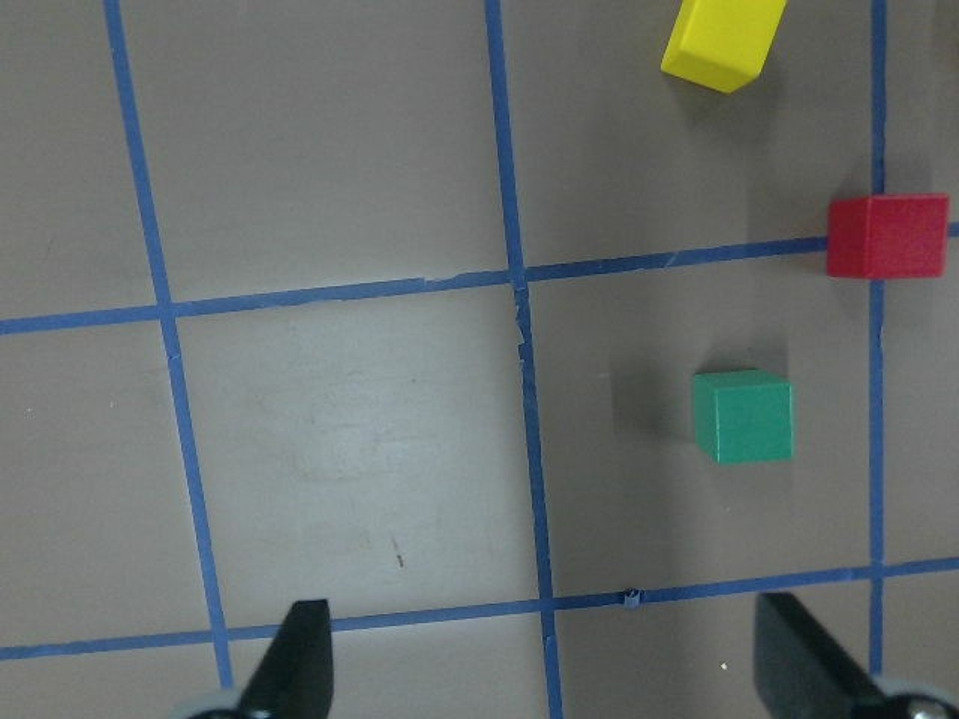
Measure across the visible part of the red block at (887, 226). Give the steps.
Actual span ≈ 4.9 cm
Opposite edges: (887, 195), (887, 277)
Span in pixels = 277 − 195 = 82 px
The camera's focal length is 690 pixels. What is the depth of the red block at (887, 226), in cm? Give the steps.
Depth = focal length × actual span / span in pixels = 690 × 4.9 / 82 = 41.2 cm
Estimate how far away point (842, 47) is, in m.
0.442
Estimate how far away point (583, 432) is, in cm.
48.3
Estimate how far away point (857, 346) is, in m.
0.474
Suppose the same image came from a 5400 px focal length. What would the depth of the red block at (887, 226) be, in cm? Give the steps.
Depth = focal length × actual span / span in pixels = 5400 × 4.9 / 82 = 322.7 cm
